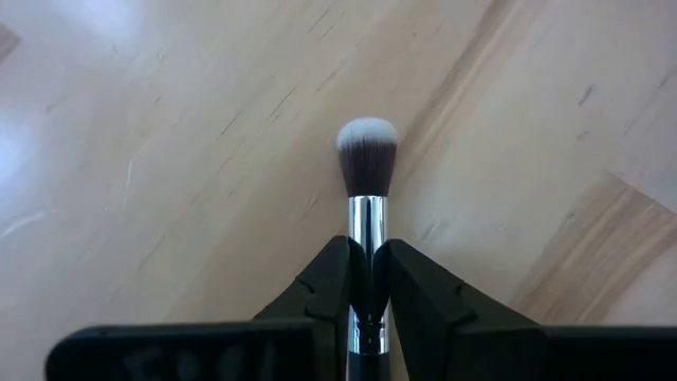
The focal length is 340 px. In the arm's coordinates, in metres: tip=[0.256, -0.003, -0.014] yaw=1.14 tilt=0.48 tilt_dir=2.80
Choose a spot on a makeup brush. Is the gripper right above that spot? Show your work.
Makeup brush: pixel (368, 168)
Where the gripper would land: (373, 253)
Error right in the picture: about -0.002 m
Error up in the picture: about 0.022 m
Picture right, in the arm's axes = (cos(yaw), sin(yaw)) = (cos(1.14), sin(1.14)) = (0.418, 0.909)
Picture up, in the arm's axes = (-sin(yaw), cos(yaw)) = (-0.909, 0.418)
Move = error right * picture right + error up * picture up = -0.002 * (0.418, 0.909) + 0.022 * (-0.909, 0.418) = (-0.021, 0.007) m
Goal = tip + move = (0.256, -0.003) + (-0.021, 0.007) = (0.235, 0.004) m
Distance to move = sqrt((-0.021)^2 + 0.007^2) = 0.022 m
Lined up (within 0.02 m)? 0.022 >= 0.02, so no
